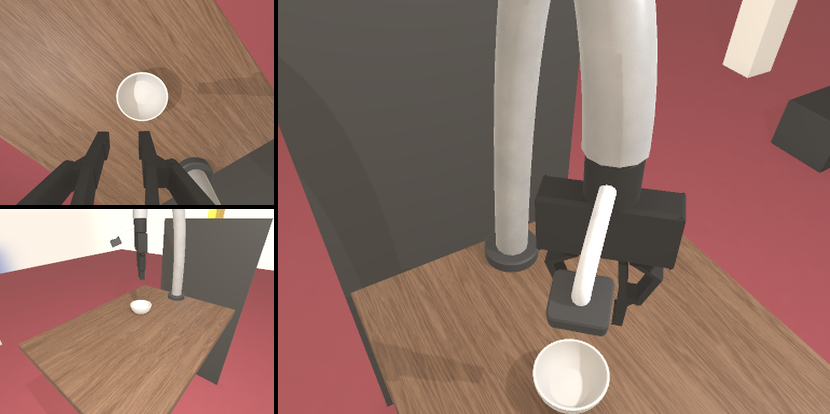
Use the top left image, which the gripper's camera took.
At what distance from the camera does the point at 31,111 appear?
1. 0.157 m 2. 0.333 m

2

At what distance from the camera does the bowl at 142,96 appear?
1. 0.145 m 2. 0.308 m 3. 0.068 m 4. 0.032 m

2

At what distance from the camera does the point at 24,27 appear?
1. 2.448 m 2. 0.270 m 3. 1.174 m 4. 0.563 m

2

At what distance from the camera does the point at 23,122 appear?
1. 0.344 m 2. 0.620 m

1

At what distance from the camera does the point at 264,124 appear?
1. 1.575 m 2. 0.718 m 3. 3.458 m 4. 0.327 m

4

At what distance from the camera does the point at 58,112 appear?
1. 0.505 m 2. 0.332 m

2

